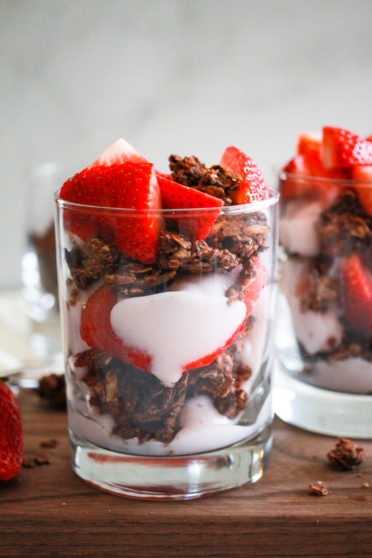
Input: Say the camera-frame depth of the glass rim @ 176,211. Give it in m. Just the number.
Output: 0.273
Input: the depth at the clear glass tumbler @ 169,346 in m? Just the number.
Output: 0.280
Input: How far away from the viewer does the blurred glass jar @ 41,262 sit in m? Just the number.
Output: 0.437
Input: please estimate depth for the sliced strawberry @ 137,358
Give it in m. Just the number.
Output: 0.283
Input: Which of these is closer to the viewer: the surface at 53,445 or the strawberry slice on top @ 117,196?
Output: strawberry slice on top @ 117,196
